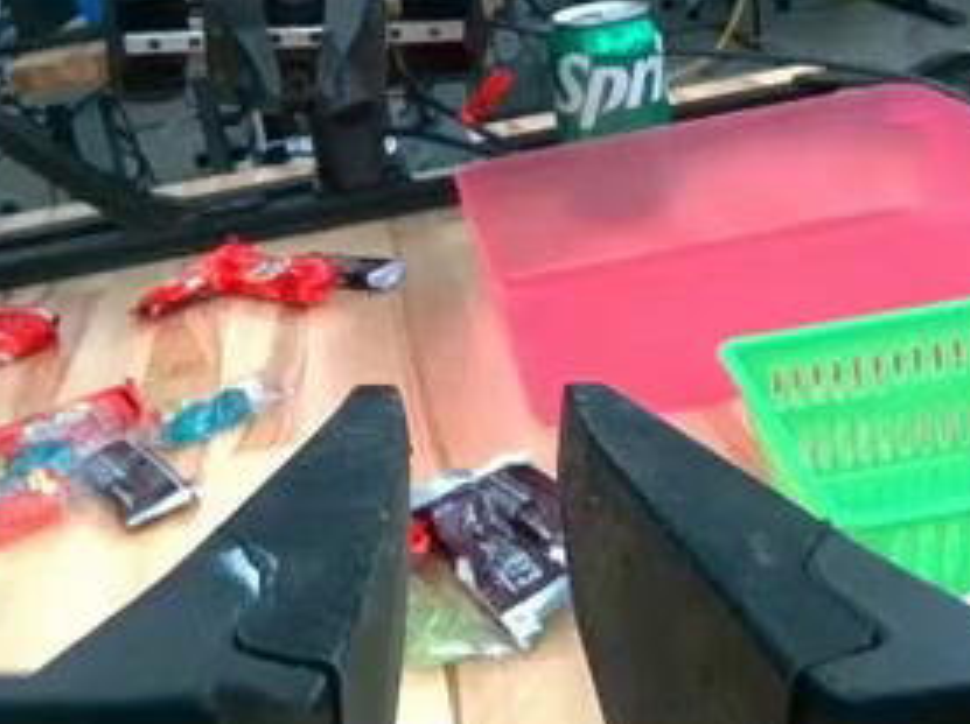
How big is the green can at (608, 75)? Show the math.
Real size ≈ 7.5 cm
Edges: (599, 0), (616, 132)
Size in pixels = √((616 - 599)² + (132 - 0)²) = 133 px
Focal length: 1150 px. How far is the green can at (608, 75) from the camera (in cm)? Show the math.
Distance = focal length · real size / size in pixels = 1150 · 7.5 / 133 = 64.8 cm
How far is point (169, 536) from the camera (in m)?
0.445
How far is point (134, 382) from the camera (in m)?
0.585
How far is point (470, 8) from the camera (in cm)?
57.8
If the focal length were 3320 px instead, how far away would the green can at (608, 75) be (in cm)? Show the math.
Distance = focal length · real size / size in pixels = 3320 · 7.5 / 133 = 187.2 cm
